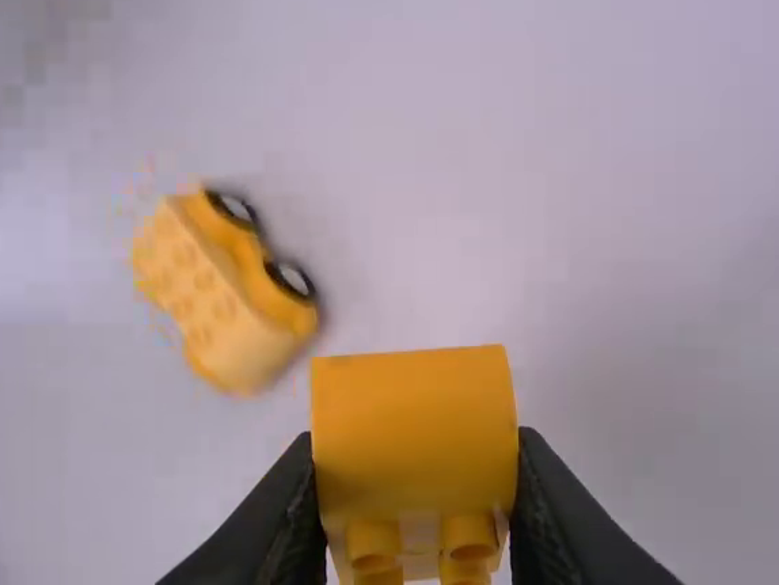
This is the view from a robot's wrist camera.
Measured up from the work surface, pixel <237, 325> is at 40 mm.
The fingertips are 124 mm off the work surface.
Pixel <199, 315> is 40 mm above the work surface.
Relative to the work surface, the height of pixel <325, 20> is 0 mm.
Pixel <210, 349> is 40 mm above the work surface.
